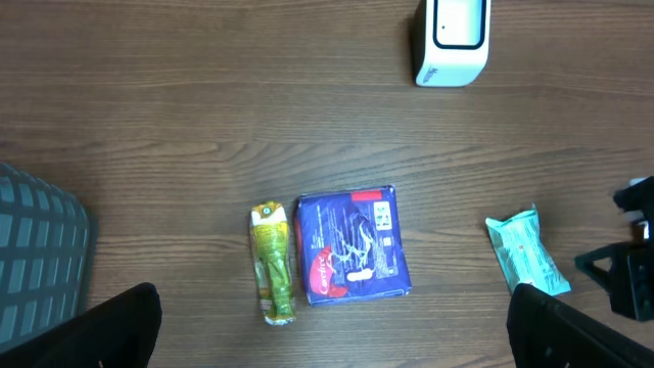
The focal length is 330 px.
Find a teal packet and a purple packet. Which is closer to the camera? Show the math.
Teal packet: at (523, 254), depth ≈ 42.5 cm
Purple packet: at (351, 245), depth ≈ 38.0 cm
Compare the depths: 38.0 < 42.5
Closer to the camera: purple packet
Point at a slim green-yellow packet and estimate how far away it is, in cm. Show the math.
Location: (273, 264)
Opposite edges: (267, 201), (276, 325)
Size in the image = √((276 − 267)² + (325 − 201)²) = 124 px
Actual size ≈ 13.8 cm
Distance = focal length × actual size ÷ size in the image = 330 × 13.8 ÷ 124 = 36.7 cm
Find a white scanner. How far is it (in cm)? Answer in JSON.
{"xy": [452, 39], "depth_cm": 43.6}
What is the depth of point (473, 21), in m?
0.44
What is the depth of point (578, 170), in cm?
49.3
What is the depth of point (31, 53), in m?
0.45
